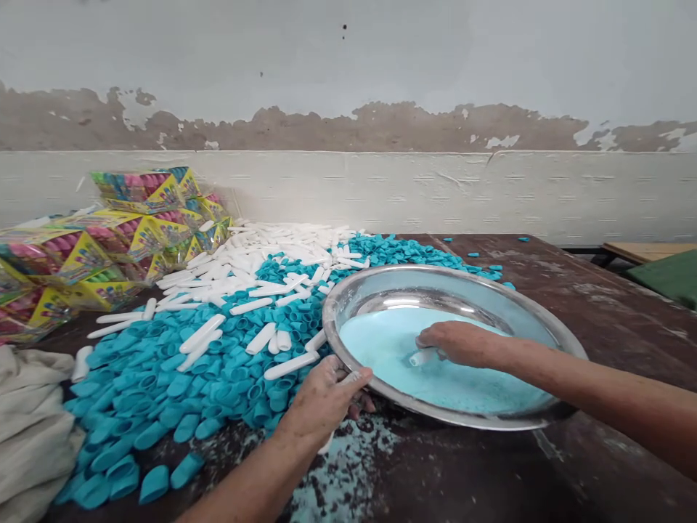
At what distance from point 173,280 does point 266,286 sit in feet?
0.995

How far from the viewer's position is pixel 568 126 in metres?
0.740

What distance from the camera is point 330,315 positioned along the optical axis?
1.202 ft

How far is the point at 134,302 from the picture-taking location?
0.527m

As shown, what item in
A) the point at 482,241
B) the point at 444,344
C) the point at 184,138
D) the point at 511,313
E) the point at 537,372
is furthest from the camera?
the point at 482,241

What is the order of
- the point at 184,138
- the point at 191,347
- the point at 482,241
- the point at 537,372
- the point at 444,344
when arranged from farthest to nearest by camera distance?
the point at 482,241
the point at 184,138
the point at 191,347
the point at 444,344
the point at 537,372

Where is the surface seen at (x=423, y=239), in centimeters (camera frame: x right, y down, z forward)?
(30.1, -12.0, 94.9)

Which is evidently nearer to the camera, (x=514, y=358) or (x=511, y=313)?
(x=514, y=358)

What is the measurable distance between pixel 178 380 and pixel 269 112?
0.855 metres

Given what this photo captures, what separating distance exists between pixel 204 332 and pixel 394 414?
1.081ft

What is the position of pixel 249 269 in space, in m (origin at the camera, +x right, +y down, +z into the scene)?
(-0.271, 0.031, 0.603)

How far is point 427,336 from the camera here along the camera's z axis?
33.6 centimetres

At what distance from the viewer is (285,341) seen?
37.0 cm

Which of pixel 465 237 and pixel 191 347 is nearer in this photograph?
pixel 191 347

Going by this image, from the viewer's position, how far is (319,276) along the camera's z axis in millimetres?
600

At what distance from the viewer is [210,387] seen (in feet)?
0.989

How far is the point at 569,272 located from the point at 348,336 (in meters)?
0.771

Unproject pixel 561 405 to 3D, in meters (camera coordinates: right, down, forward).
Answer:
(0.225, 0.203, 0.255)

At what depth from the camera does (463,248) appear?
86.9 centimetres

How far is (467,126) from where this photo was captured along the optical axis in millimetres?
720

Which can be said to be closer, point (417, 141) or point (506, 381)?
point (506, 381)

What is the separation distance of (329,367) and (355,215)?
0.761 meters

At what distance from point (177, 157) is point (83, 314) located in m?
0.649
